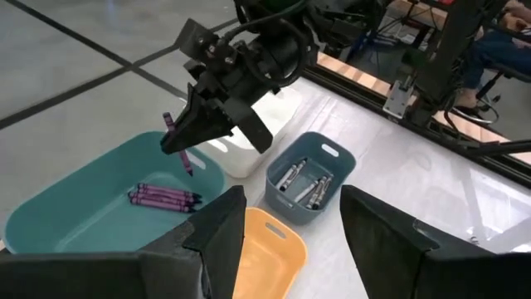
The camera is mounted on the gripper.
Question: What 3D move, in the hand's own frame, puts the fingertips on the orange bin @ x=267, y=254 (centimeters)? Roughly is fine. Format: JSON Count right and up and forward as positive.
Answer: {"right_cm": -1, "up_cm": -20, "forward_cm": 20}

